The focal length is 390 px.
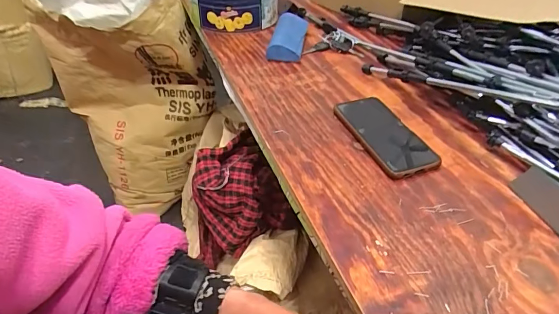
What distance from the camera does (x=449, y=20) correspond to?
78.4 centimetres

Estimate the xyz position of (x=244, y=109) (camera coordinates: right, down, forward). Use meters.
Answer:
(-0.054, -0.074, 0.603)

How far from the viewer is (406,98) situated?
62.8cm

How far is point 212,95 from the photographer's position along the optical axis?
125.5cm

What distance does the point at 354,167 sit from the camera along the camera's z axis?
19.24 inches

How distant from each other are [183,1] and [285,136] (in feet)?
2.273

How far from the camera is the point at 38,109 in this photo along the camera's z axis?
81.70 inches

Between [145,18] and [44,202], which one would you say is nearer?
[44,202]

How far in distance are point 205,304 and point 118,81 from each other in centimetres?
104.8

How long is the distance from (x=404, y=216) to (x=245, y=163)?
36.1cm

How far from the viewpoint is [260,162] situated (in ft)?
2.351

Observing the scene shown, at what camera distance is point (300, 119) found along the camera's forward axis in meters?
0.571

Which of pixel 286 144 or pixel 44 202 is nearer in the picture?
pixel 44 202

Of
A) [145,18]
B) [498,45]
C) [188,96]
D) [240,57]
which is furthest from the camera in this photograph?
[188,96]

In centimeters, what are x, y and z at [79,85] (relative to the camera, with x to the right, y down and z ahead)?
(-61.6, -22.1, 120.4)

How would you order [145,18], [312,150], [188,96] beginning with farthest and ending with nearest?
[188,96]
[145,18]
[312,150]

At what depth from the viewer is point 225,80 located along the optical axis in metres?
0.714

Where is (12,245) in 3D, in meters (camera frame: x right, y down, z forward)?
(-0.170, 0.056, 0.248)

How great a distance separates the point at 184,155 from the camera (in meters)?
1.353

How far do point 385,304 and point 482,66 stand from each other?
425 mm

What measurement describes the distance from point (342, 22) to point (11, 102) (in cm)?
192.4

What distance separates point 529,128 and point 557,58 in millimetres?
157

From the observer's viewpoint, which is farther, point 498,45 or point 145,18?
point 145,18
